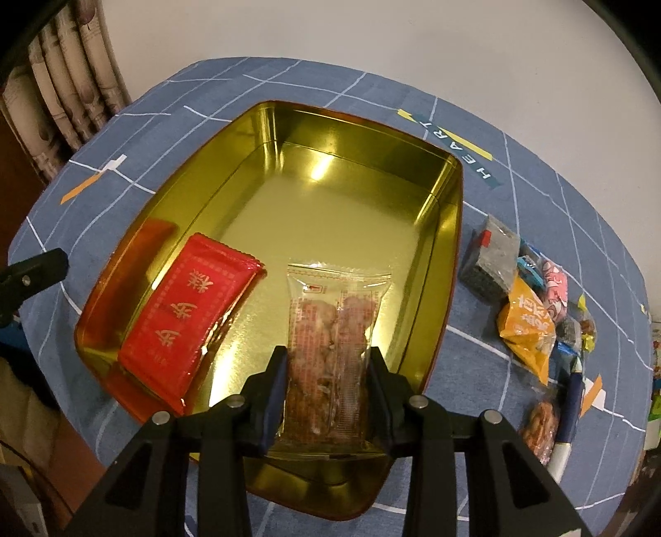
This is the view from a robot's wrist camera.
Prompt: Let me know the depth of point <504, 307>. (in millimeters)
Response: 149 mm

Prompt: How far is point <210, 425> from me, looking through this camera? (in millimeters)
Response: 63 mm

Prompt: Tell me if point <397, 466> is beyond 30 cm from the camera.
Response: no

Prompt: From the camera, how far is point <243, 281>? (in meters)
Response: 0.147 m

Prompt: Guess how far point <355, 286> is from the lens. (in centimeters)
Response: 12.3 cm

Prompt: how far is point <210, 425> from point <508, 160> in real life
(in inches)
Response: 16.0 in

